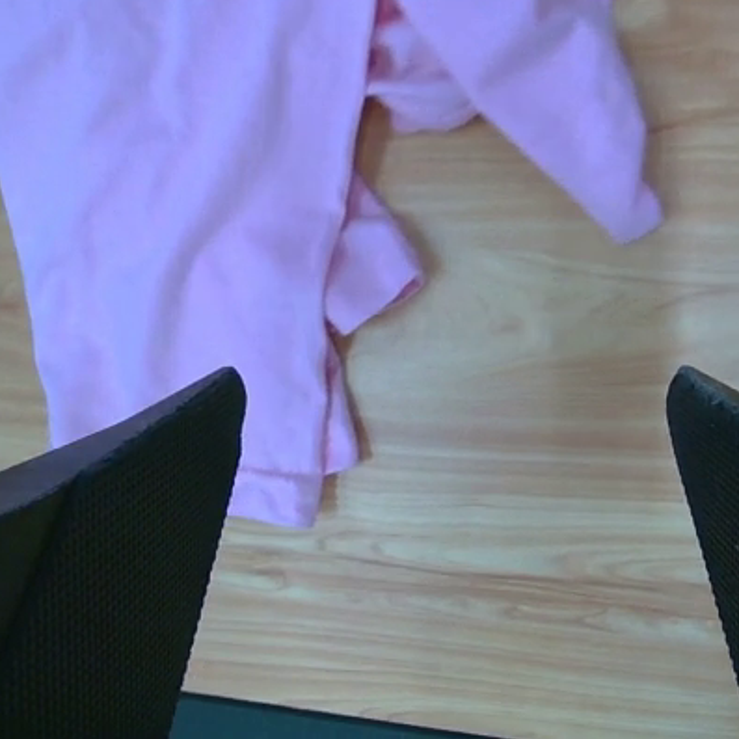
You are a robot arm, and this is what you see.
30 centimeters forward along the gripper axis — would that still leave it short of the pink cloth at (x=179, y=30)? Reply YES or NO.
NO
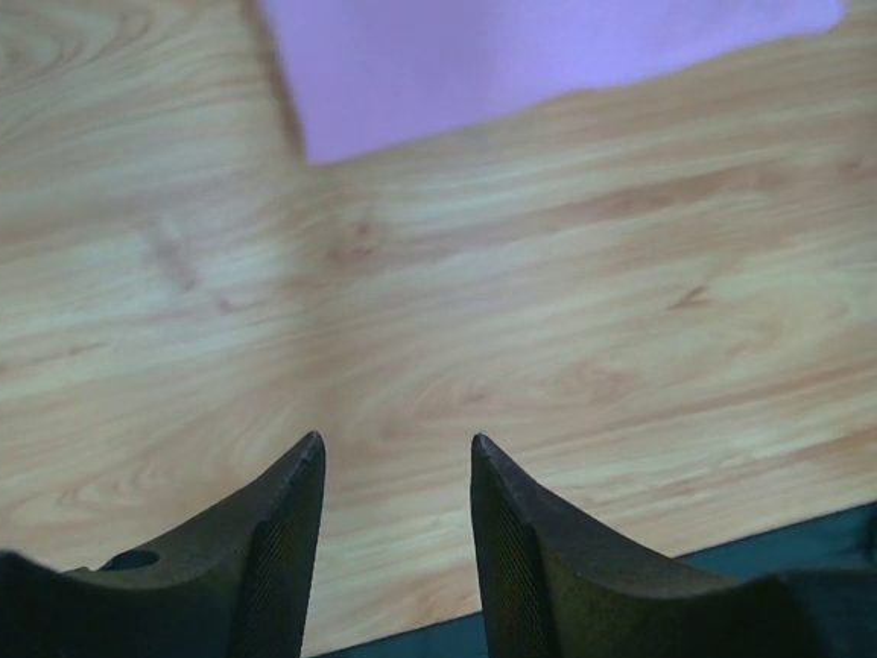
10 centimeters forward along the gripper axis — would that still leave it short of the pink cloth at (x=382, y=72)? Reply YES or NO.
YES
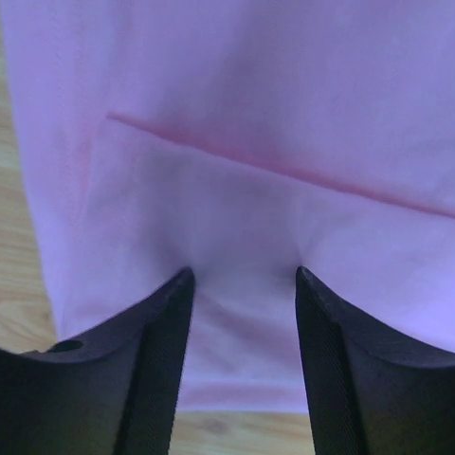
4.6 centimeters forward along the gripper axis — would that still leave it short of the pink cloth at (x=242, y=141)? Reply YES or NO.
NO
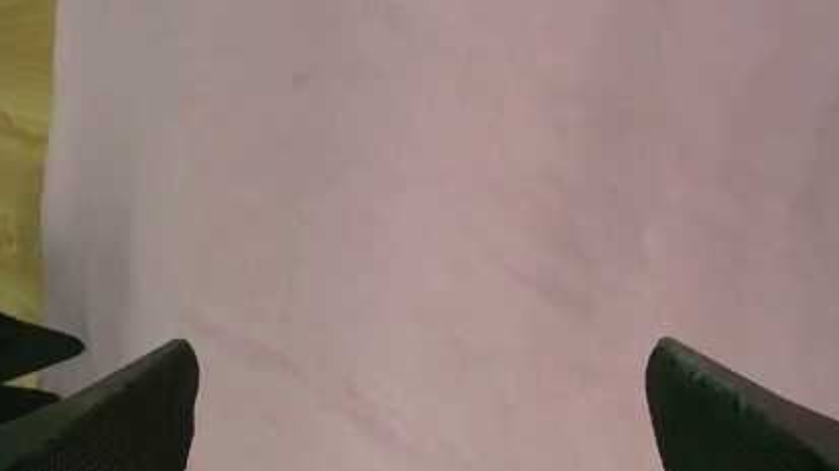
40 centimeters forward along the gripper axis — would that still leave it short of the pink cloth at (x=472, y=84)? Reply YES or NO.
NO
